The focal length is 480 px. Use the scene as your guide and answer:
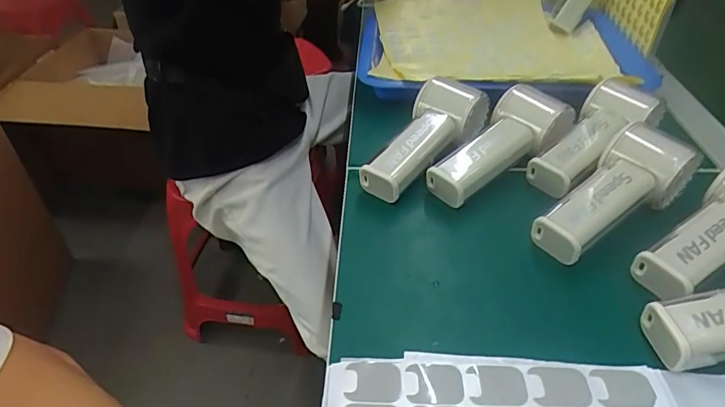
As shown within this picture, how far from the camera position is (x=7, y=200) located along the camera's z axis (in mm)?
1228

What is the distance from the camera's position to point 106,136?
44.52 inches

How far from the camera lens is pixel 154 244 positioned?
1.408 meters

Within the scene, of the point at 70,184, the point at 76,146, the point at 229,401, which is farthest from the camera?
the point at 70,184

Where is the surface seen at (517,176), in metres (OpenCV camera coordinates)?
(0.142, -0.025, 0.442)

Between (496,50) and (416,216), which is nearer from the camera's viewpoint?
(416,216)

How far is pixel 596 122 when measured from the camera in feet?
1.445

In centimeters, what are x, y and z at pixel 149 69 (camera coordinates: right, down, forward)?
(-37.6, -23.6, 85.2)

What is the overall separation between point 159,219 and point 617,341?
1.447 meters

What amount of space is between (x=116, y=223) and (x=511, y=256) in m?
1.414

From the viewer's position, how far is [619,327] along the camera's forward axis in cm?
31.7

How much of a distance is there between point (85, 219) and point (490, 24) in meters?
1.316

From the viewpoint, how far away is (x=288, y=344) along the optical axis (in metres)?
1.118

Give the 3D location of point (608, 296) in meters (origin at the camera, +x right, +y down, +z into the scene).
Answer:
(0.173, 0.065, 0.340)

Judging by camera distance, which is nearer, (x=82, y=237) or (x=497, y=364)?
(x=497, y=364)

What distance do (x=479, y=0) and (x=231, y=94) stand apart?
41.1cm

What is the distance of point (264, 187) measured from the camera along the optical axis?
2.598ft

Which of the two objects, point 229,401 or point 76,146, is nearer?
point 229,401

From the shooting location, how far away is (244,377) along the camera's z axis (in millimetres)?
1080

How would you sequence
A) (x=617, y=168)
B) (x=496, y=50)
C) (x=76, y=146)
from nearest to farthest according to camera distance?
(x=617, y=168)
(x=496, y=50)
(x=76, y=146)

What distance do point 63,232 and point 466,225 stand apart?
1.357m

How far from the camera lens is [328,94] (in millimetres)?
1007

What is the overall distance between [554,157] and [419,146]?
11.7 cm
